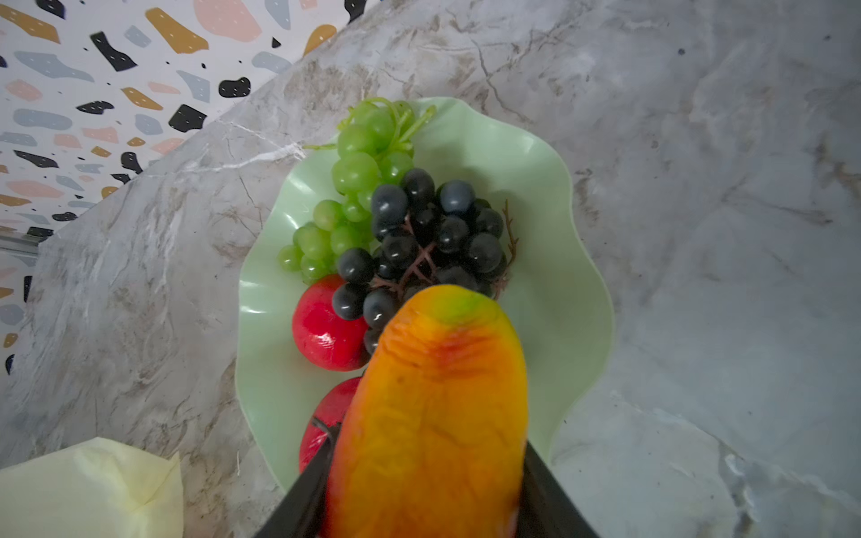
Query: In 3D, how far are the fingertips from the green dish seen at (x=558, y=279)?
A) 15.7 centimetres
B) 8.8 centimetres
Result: B
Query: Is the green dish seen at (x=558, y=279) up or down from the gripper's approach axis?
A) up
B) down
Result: A
